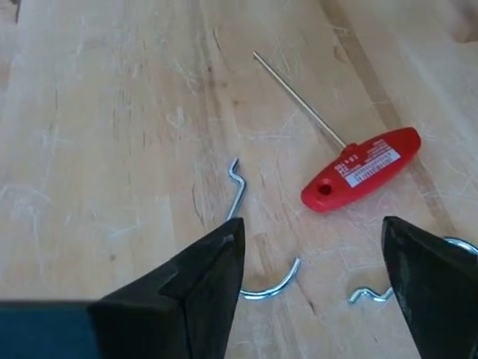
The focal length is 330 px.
Input: How far do I shift left or right to line up with the red T-handle key at <358, 171> in centimeters? Leave out the unit. Use signs: + is left.
Output: -2.7
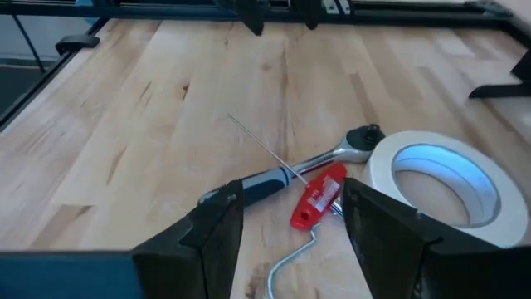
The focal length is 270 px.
Input: How far do I shift left or right to line up with the grey-black handle at <259, 184> in centimeters? Leave out the unit. Use signs: + is left.
Output: 1.5
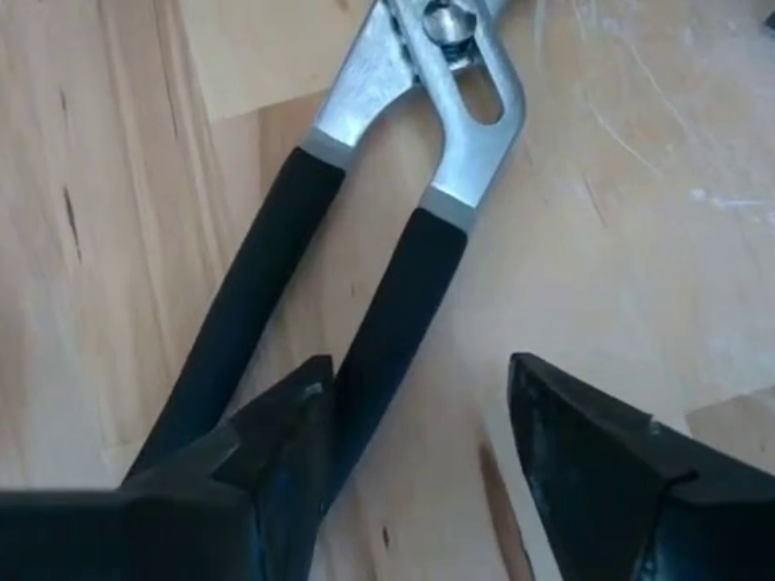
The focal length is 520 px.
Input: How far do I shift left or right to line up with the black-handled pliers at <412, 288> in centimeters? Leave out the unit. Count left as positive.
Output: 0.3
